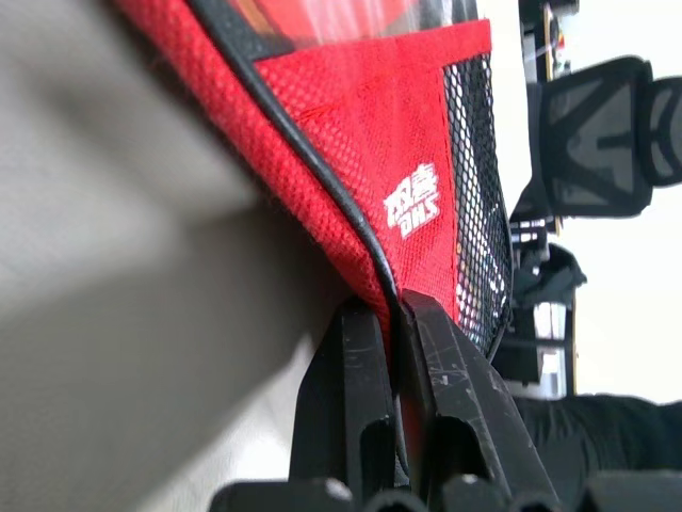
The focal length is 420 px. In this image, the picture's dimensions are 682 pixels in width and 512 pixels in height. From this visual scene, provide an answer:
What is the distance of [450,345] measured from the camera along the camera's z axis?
0.071 metres

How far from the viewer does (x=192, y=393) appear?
7.9 centimetres

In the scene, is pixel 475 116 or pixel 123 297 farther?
pixel 475 116

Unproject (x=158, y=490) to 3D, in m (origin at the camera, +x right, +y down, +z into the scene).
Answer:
(-0.033, 0.041, 0.075)

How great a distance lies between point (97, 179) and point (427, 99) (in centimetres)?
9.8

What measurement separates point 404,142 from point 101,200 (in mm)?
77

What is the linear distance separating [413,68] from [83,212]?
0.094 metres

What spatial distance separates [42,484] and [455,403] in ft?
0.205

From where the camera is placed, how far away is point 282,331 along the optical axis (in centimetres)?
9.7

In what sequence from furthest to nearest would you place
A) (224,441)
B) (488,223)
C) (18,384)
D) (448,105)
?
(488,223)
(448,105)
(224,441)
(18,384)

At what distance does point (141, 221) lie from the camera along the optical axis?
0.071m

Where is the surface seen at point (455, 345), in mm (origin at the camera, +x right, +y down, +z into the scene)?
(20, 14, 71)

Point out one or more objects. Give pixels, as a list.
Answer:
- case [374, 140]

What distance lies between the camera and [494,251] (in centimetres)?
20.2

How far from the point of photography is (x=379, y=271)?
7.8 centimetres

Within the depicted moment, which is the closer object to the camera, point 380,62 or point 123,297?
point 123,297

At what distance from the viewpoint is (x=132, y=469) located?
7.1 cm

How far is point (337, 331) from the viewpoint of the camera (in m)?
0.074
